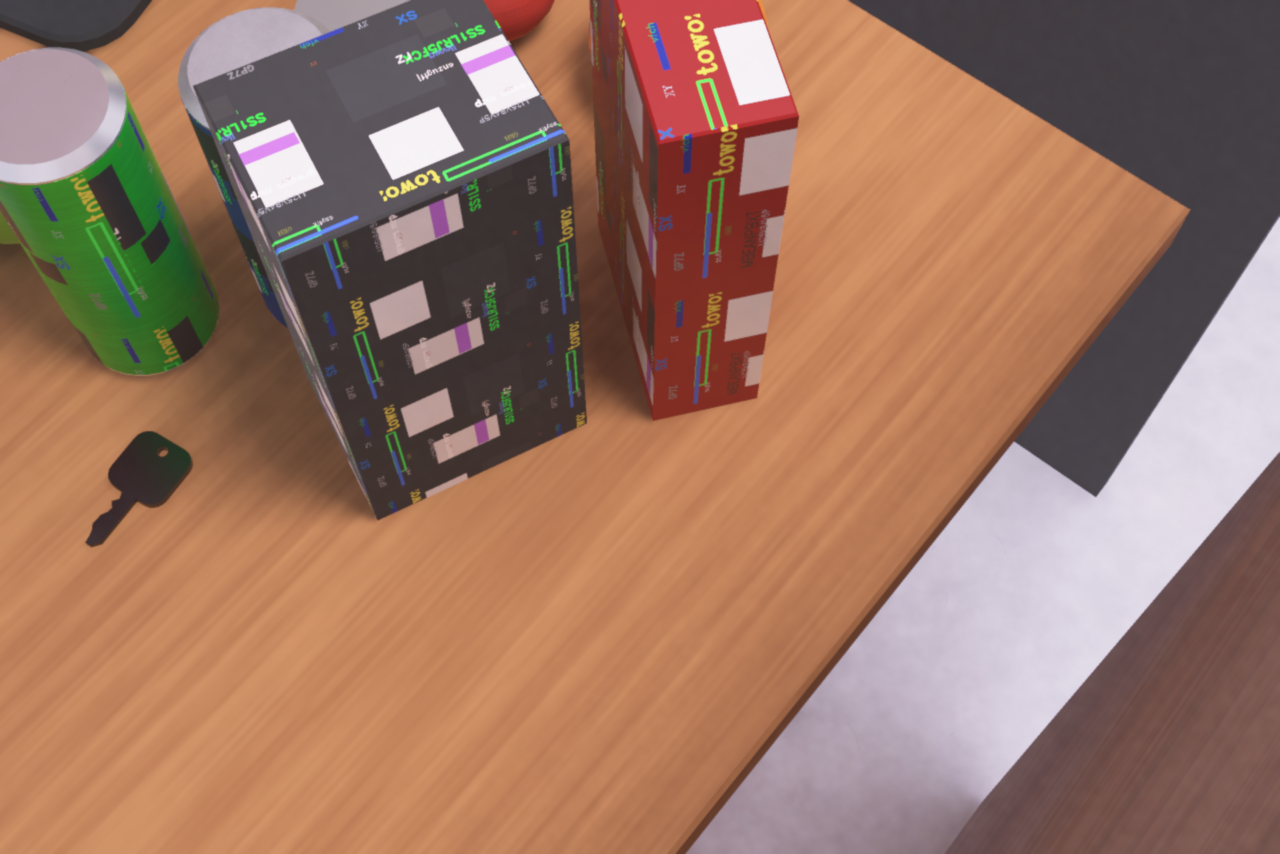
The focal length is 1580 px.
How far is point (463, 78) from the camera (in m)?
0.446
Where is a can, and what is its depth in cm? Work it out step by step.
Location: (100, 213)
Endpoints: (22, 244), (165, 179)
Apparent span = sqrt((165 - 22)^2 + (244 - 179)^2) = 157 px
Physical span ≈ 5.1 cm
Depth = focal length * physical span / apparent span = 1580 * 5.1 / 157 = 51.3 cm
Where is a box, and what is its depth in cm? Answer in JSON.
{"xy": [413, 239], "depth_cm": 44.1}
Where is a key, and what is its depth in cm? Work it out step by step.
Location: (142, 480)
Endpoints: (88, 545), (172, 442)
Apparent span = sqrt((172 - 88)^2 + (545 - 442)^2) = 133 px
Physical span ≈ 4.8 cm
Depth = focal length * physical span / apparent span = 1580 * 4.8 / 133 = 57.0 cm
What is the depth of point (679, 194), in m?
0.466
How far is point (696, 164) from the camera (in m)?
0.454
